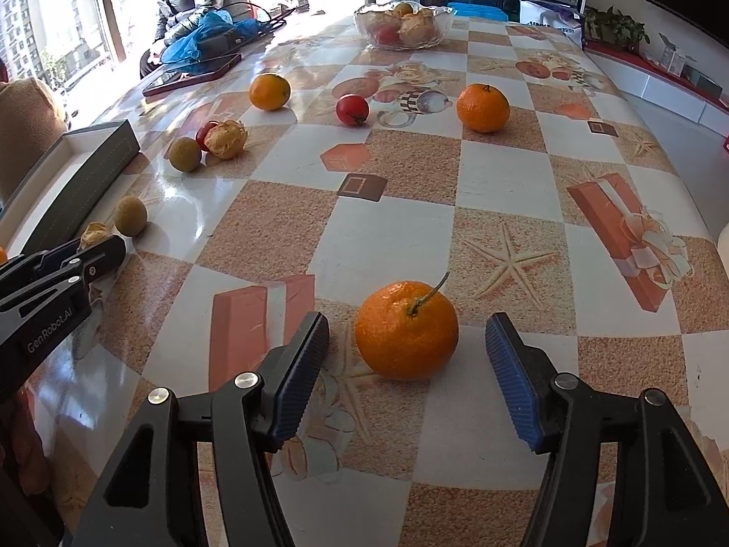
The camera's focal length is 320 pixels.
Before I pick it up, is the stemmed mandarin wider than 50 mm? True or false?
false
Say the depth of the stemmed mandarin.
96 mm
